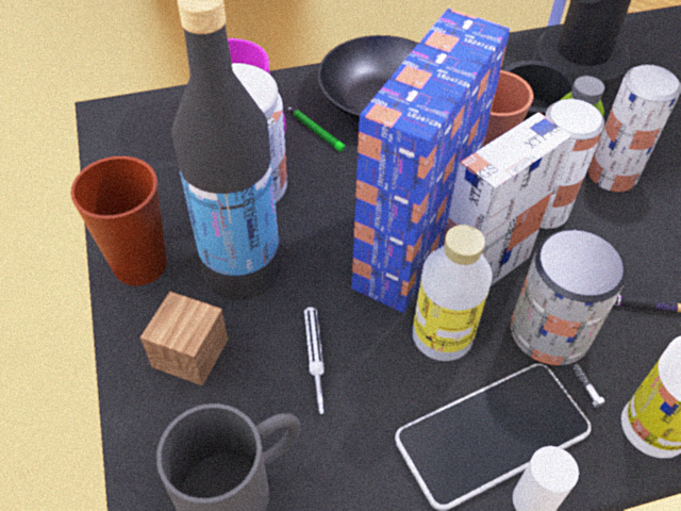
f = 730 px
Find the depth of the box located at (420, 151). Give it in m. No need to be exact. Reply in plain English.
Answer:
0.53 meters, roughly.
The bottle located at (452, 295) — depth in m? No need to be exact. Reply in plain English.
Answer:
It's roughly 0.59 meters from the lens.
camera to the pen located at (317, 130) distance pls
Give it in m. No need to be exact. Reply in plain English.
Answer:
That's 0.84 meters.
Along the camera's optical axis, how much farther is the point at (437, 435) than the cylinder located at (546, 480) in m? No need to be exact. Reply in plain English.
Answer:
0.08 meters.
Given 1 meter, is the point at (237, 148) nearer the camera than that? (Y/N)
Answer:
Y
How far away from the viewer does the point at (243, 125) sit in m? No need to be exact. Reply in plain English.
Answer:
Approximately 0.55 meters.
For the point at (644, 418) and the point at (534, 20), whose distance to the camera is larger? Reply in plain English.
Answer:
The point at (534, 20) is more distant.
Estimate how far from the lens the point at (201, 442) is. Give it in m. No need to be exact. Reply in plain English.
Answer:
Estimated at 0.58 meters.
